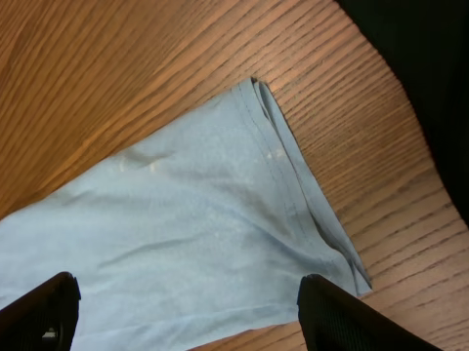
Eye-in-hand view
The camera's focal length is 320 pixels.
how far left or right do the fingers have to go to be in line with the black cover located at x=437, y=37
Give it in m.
0.141 meters to the right
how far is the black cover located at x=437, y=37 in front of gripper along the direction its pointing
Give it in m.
0.124 meters
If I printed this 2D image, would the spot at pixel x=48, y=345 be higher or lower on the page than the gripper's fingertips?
lower
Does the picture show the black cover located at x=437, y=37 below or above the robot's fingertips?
above
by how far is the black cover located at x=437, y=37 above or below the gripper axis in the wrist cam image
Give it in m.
0.068 meters up
